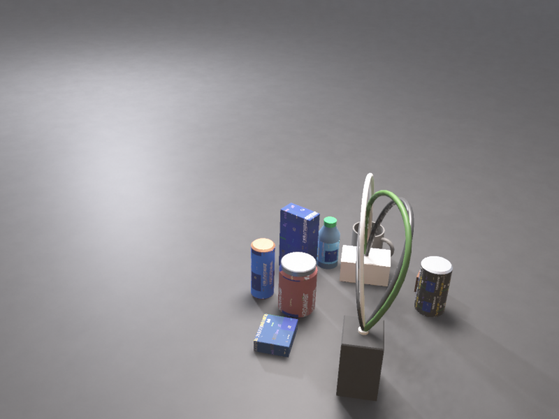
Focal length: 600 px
Identify the one closer to the camera: the box located at 275,335 or the bottle located at 328,244.
(A) the box (B) the bottle
(A) the box
Depth estimate for the jar located at 297,285, please.
(A) 1.25 meters (B) 2.52 meters (C) 0.31 meters (D) 0.62 meters
(A) 1.25 meters
Is the spot at pixel 365,165 nearer to the point the photo was taken from than the spot at pixel 349,225?
(A) Yes (B) No
(B) No
